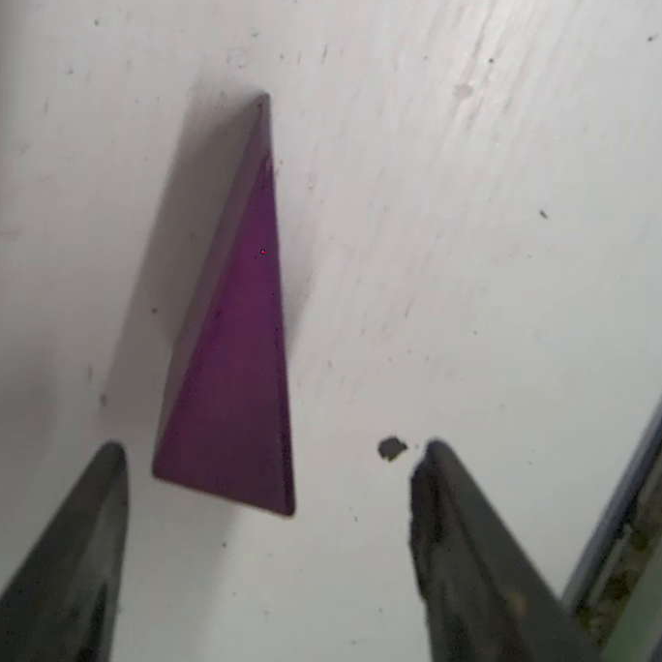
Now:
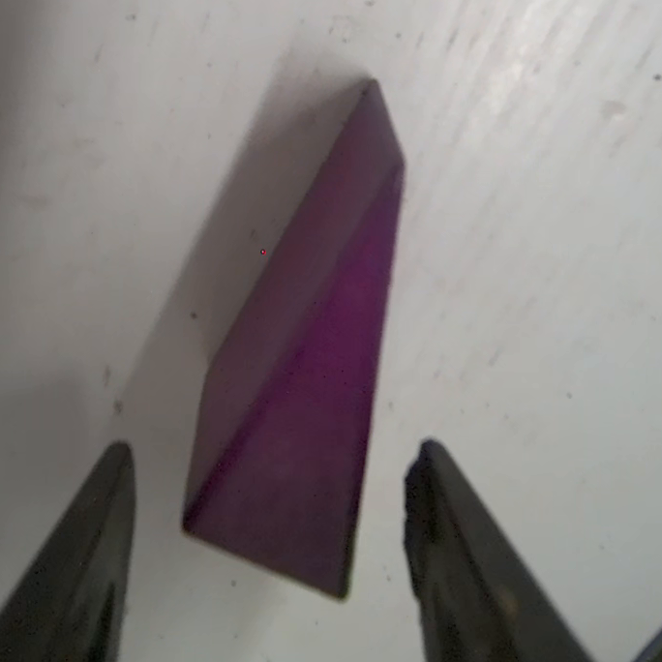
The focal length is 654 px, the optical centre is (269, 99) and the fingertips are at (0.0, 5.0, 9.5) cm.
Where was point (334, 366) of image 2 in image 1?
[246, 317]
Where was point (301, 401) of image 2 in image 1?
[226, 350]
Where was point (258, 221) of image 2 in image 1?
[195, 222]
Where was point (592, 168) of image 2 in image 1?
[456, 140]
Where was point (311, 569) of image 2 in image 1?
[259, 493]
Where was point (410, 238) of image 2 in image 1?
[320, 218]
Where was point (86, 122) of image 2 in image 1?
[44, 161]
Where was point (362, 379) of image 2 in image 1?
[269, 324]
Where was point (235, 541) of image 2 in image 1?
[195, 479]
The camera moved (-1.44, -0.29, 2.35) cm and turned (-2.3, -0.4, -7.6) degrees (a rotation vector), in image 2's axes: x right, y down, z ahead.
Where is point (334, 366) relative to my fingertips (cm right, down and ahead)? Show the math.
Same point in image 1: (246, 317)
Lens distortion: small
Corrected for the turn = (246, 317) rotated by (2.3, 0.4, 7.6) degrees = (224, 284)
Parallax in x = 224 - 334 = -110 px
Pixels from centre = 224 - 269 = -45 px
Depth = (focal length * move right - pixels from centre * move ahead) / parallax = (654 * (-1.44) - (-45) * 2.35) / (-110) = (-941.76 - (-105.75)) / (-110) = -836.01 / (-110) = 7.6 cm
Right of the camera ~ 0.8 cm
Down from the camera ~ 2.9 cm
From the fingertips = (right, down, depth) - fingertips = (0.8, 2.9, 7.6) - (0.0, 5.0, 9.5) = (0.8, -2.1, -1.9) cm
If I closed now, would that point be between the fingertips? no
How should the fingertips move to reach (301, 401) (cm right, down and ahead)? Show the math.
Same point in image 1: (226, 350)
Lens distortion: small
Corrected for the turn = (226, 350) rotated by (2.3, 0.4, 7.6) degrees = (201, 313)
Parallax in x = 201 - 301 = -100 px
Pixels from centre = 201 - 269 = -68 px
Depth = (focal length * move right - pixels from centre * move ahead) / parallax = (654 * (-1.44) - (-68) * 2.35) / (-100) = (-941.76 - (-159.8)) / (-100) = -781.96 / (-100) = 7.8 cm
Right of the camera ~ 0.4 cm
Down from the camera ~ 3.4 cm
From the fingertips = (right, down, depth) - fingertips = (0.4, 3.4, 7.8) - (0.0, 5.0, 9.5) = (0.4, -1.6, -1.7) cm
If I closed now, would that point be between the fingertips? no
